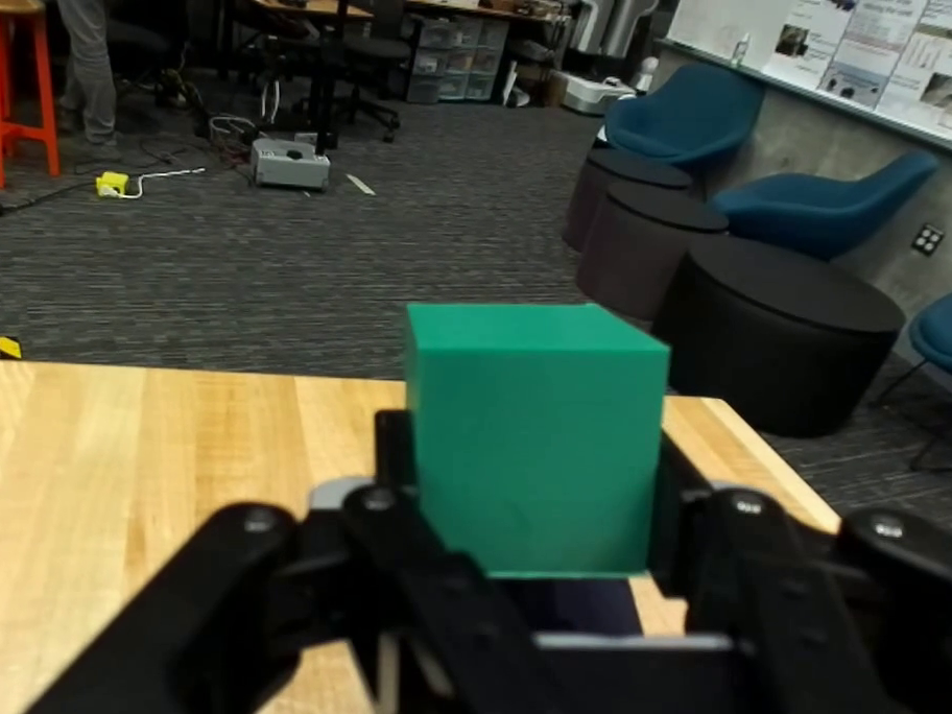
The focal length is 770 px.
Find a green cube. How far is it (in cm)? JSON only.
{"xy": [532, 377], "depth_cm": 13.6}
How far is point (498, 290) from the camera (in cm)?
271.4
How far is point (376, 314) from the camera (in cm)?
238.2
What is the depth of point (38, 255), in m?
2.290
